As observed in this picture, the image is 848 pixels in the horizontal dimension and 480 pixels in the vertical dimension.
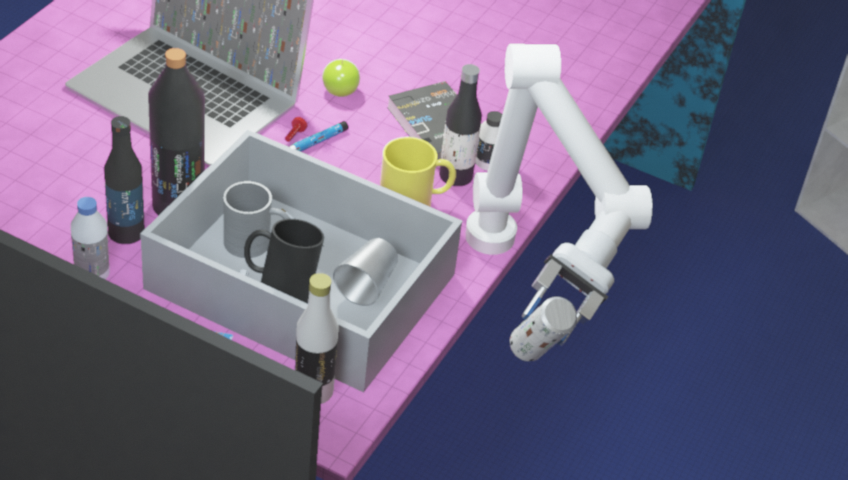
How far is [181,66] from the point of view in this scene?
242.8cm

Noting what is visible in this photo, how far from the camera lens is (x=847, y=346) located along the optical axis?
360.9 cm

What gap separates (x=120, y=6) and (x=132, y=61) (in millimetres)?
192

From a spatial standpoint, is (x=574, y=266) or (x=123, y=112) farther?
(x=123, y=112)

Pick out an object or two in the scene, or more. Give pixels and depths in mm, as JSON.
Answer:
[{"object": "mug", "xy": [413, 169], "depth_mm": 2691}]

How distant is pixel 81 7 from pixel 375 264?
3.044ft

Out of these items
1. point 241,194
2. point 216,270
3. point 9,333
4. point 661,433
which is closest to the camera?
point 9,333

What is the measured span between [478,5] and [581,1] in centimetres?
21.3

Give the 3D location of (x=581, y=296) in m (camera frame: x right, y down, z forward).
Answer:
(0.363, 0.130, 3.648)

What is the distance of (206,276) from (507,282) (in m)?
1.372

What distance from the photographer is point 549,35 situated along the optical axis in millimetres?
3084

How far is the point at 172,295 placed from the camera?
96.91 inches

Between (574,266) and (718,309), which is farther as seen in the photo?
(718,309)

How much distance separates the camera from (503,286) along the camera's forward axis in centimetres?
364.9

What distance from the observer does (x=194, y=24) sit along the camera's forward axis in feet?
9.519

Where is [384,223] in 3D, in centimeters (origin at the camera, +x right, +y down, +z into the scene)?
(-6.4, -2.7, 256.8)

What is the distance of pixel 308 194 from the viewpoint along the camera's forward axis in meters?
2.615

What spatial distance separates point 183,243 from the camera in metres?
2.532
